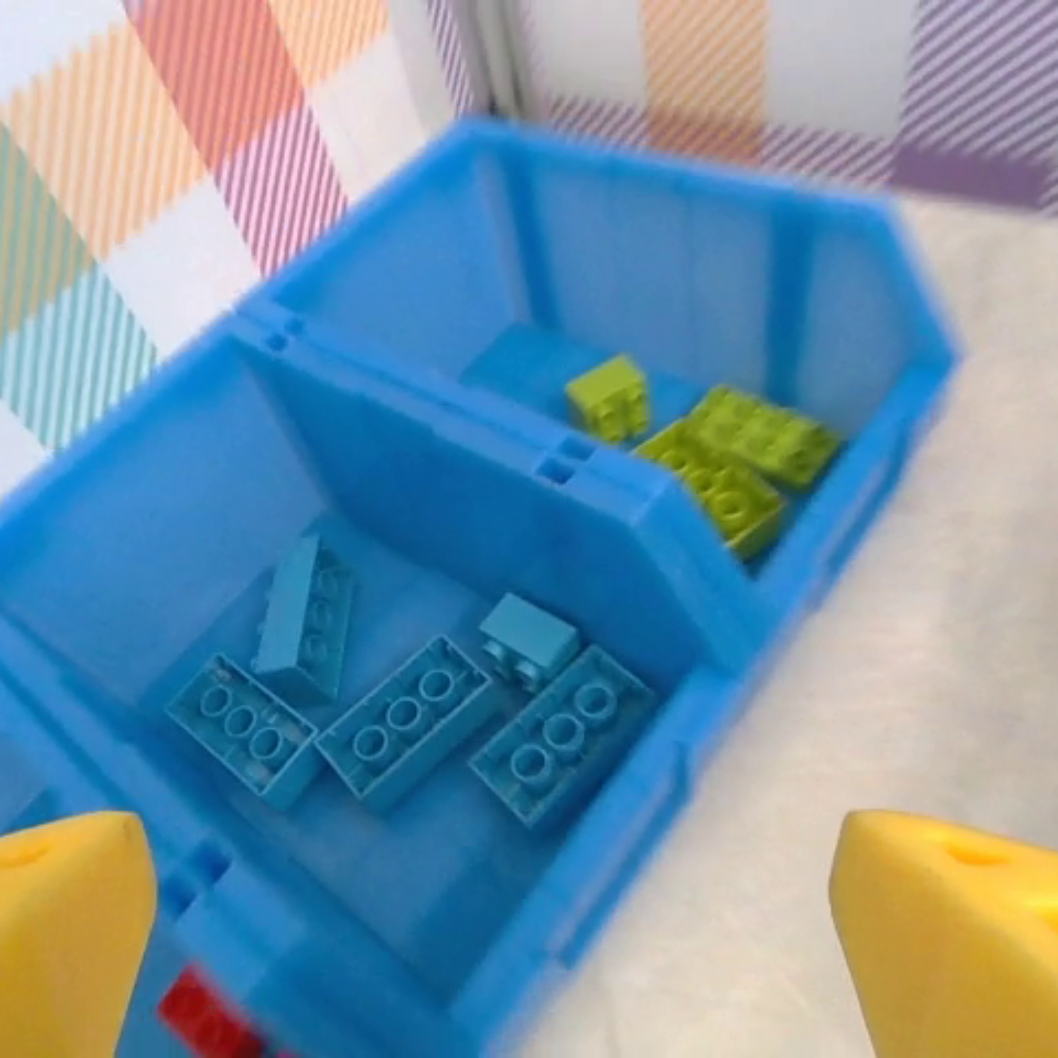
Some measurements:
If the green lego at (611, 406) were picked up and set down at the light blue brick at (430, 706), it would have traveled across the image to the left.
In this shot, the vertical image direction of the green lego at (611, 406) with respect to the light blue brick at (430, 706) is up.
